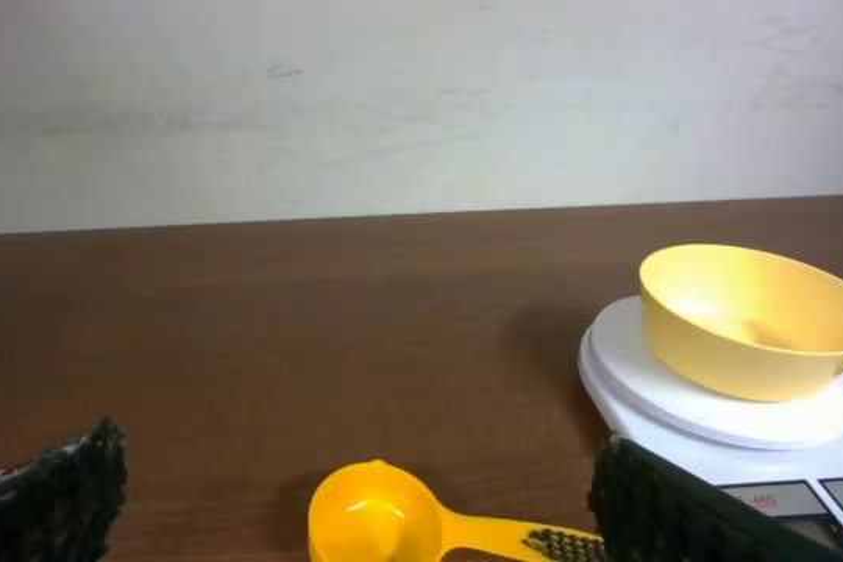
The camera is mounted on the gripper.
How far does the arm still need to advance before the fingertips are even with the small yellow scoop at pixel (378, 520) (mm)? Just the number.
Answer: 107
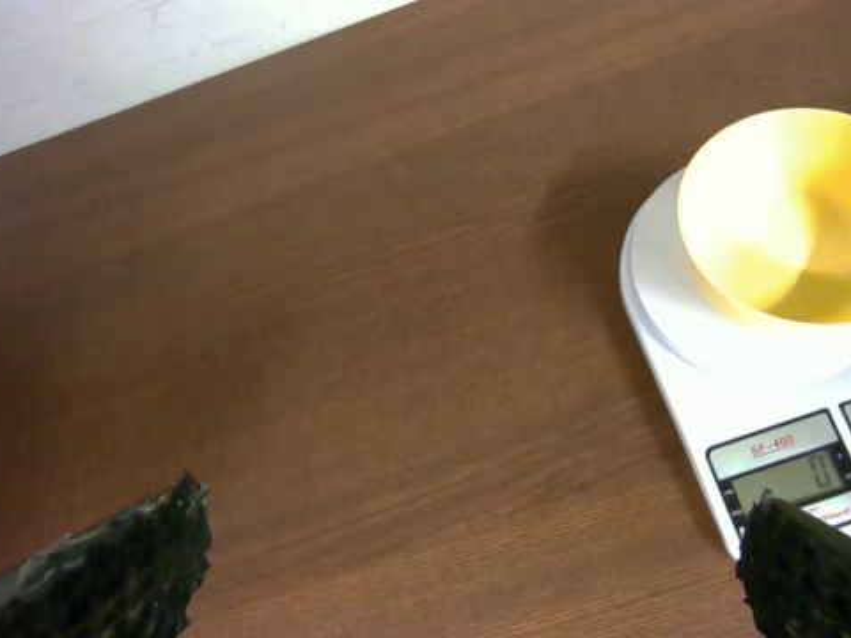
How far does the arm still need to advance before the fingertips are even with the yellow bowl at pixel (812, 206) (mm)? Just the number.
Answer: 242
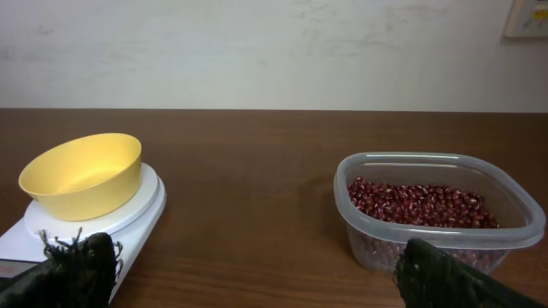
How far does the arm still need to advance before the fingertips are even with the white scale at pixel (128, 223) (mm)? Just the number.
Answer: 176
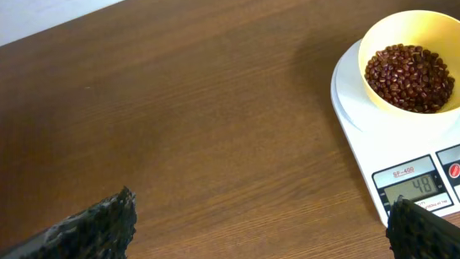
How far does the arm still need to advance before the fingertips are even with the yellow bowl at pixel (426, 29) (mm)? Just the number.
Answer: 240
